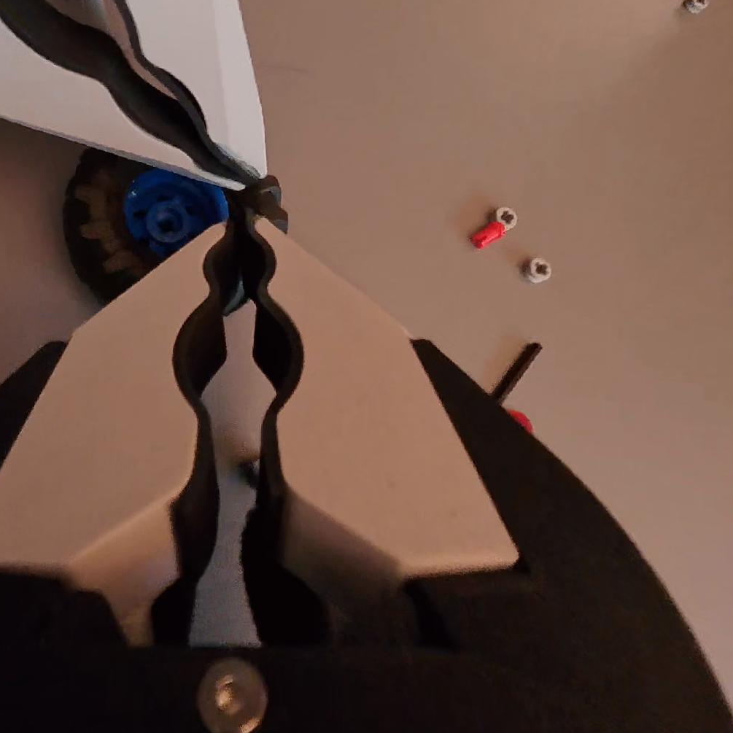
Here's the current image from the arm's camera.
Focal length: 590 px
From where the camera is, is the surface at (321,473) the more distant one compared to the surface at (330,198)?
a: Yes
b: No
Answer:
b
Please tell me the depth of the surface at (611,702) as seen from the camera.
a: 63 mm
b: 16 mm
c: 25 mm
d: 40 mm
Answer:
a
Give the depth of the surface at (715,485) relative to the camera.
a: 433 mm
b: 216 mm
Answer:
b
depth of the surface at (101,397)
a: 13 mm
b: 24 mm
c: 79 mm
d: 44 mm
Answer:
c
